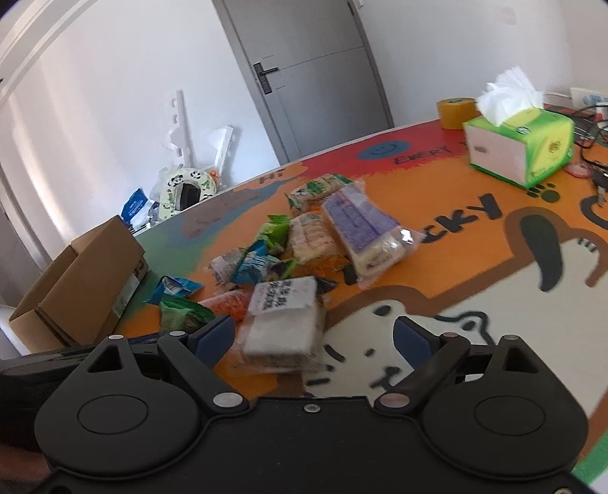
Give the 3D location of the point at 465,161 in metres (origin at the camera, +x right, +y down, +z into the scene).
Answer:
(0.210, -0.122, 0.336)

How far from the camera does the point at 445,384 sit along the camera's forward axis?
0.07 meters

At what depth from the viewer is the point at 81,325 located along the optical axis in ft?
0.75

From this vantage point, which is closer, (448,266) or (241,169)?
(448,266)

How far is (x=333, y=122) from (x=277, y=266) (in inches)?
73.87

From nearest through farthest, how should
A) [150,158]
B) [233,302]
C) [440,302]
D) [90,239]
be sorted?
1. [440,302]
2. [233,302]
3. [90,239]
4. [150,158]

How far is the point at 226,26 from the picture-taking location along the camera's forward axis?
139.7 centimetres

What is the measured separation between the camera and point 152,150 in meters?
1.77

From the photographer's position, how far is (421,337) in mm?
99

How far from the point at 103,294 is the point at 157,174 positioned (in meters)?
1.94

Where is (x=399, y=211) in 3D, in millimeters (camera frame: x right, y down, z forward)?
(93, -42, 291)

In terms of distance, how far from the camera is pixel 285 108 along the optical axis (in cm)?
177.5

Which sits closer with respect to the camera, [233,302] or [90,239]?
[233,302]

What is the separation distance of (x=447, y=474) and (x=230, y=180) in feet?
6.96

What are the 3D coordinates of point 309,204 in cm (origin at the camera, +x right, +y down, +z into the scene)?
(-0.3, -5.6, 34.6)

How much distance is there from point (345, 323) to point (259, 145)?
6.248ft

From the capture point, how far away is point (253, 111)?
1751 mm

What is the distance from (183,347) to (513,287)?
20.1 centimetres

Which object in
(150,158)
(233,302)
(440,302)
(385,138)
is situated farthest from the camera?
(150,158)

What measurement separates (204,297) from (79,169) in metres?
2.43

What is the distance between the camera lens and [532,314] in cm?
14.0

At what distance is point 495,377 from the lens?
5.8 centimetres

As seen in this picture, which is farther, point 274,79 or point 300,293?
point 274,79
